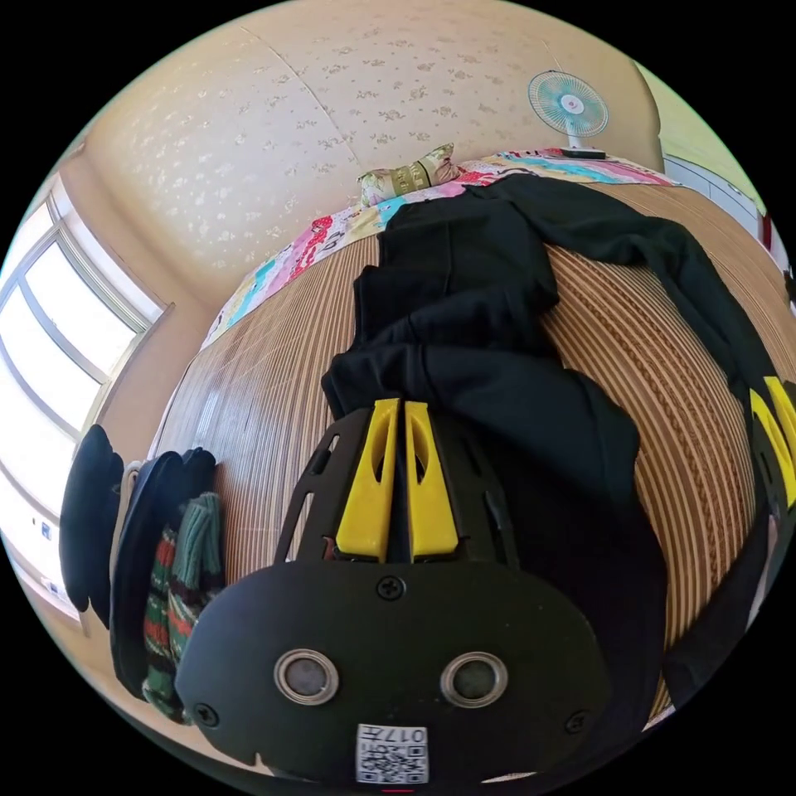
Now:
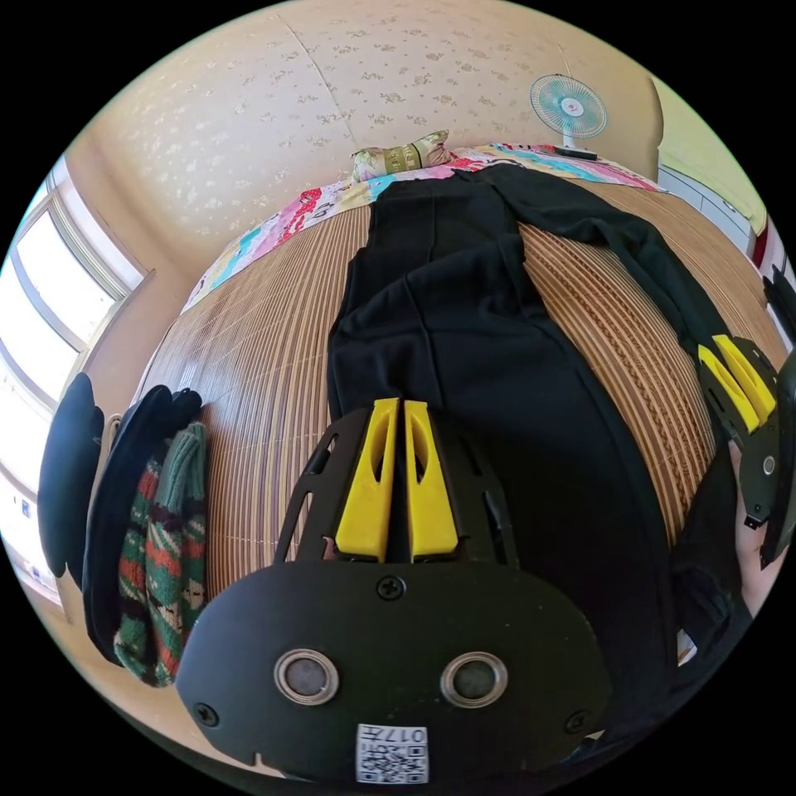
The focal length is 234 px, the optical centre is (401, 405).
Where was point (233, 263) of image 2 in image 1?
[249, 298]
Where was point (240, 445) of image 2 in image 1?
[253, 521]
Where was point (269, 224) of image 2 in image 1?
[283, 256]
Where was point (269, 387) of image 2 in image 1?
[278, 460]
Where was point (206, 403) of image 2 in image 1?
[220, 461]
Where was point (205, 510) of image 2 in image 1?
[223, 579]
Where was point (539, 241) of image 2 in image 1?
[572, 268]
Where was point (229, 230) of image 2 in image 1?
[245, 263]
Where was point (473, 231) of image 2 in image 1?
[495, 260]
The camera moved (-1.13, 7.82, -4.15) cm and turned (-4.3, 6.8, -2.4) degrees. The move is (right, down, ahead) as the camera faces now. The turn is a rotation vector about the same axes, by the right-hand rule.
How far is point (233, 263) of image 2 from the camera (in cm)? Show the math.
In image 1: (249, 298)
Lens distortion: too large to triangulate
Depth ≈ 98.3 cm
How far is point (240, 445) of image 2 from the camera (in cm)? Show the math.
In image 1: (253, 521)
Lens distortion: too large to triangulate
Depth ≈ 30.1 cm
